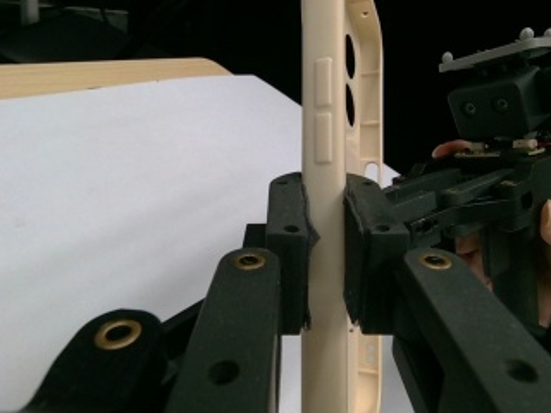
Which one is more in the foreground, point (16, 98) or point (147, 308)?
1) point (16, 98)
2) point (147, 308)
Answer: 2
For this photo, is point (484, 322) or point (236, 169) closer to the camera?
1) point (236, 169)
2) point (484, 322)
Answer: 2
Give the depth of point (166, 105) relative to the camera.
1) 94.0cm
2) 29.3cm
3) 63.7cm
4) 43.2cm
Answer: 4
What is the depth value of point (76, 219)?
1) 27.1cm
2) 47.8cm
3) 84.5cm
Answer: 1
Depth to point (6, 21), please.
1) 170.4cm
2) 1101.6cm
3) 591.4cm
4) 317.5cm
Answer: 1
